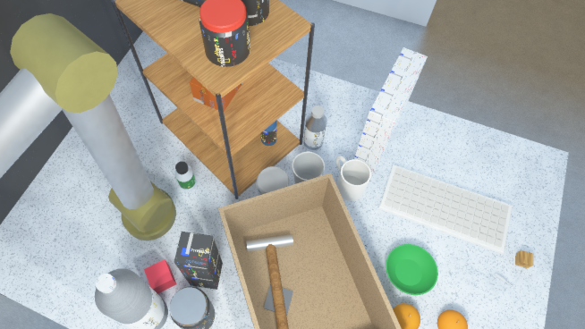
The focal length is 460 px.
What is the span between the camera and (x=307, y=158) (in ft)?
3.78

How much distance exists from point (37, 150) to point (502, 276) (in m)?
1.18

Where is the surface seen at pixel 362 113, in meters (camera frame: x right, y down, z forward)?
(0.197, -0.145, 1.308)

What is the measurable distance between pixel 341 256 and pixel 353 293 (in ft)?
0.29

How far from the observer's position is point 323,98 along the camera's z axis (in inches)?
52.23

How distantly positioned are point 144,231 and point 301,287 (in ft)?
1.27

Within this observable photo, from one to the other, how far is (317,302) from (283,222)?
0.21 metres

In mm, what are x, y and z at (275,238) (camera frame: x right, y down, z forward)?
(-40, 176, 1102)

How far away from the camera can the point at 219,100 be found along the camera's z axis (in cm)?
78.5

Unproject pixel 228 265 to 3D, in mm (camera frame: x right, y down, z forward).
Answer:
(-153, 242, 1095)

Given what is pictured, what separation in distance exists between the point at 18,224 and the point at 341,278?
813 mm

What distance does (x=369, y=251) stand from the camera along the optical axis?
112.5 centimetres

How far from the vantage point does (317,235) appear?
1.14m

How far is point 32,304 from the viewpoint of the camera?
1.03 meters

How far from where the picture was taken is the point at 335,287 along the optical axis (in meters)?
1.08

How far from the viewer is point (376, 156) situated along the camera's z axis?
1.10 metres

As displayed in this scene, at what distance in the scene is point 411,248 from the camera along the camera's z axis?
3.638 ft
